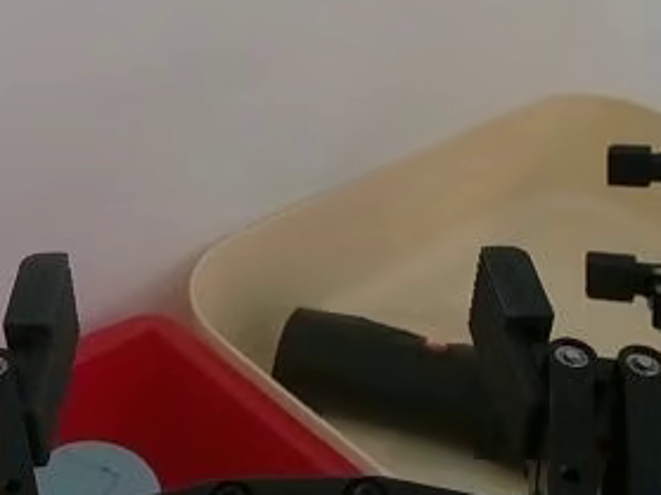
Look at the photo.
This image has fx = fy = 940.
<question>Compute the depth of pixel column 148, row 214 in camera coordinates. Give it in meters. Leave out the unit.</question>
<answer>0.404</answer>
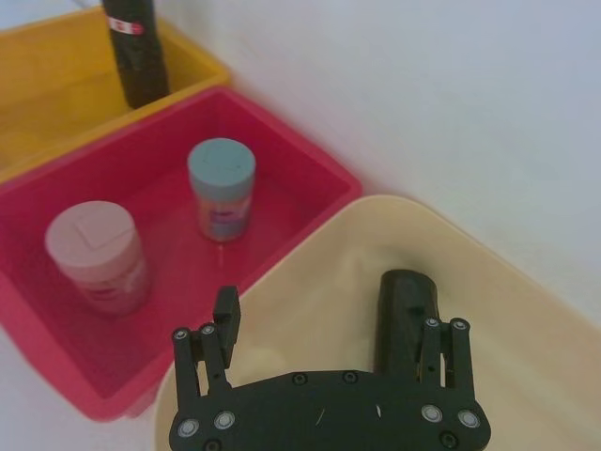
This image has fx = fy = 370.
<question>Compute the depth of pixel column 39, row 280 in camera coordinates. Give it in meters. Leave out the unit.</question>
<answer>0.279</answer>
